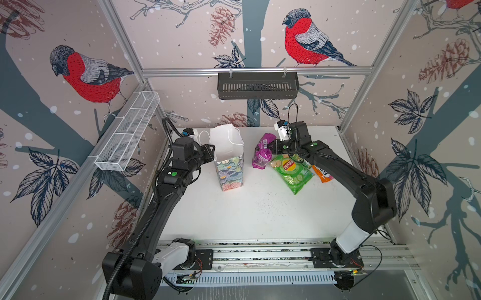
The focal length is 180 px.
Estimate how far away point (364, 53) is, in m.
0.90
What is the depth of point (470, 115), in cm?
52.6
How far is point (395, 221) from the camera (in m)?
0.83
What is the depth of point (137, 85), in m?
0.95
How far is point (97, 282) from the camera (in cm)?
69.9
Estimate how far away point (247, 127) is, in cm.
126.1
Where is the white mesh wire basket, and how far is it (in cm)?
(115, 154), 71.5 cm
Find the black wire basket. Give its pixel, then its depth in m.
(241, 85), 1.080 m
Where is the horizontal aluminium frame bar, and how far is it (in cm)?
(145, 69), 94.6 cm
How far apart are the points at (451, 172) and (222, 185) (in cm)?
85.4
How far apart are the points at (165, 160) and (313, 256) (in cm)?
69.3
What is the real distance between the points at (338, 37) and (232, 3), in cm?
50.6
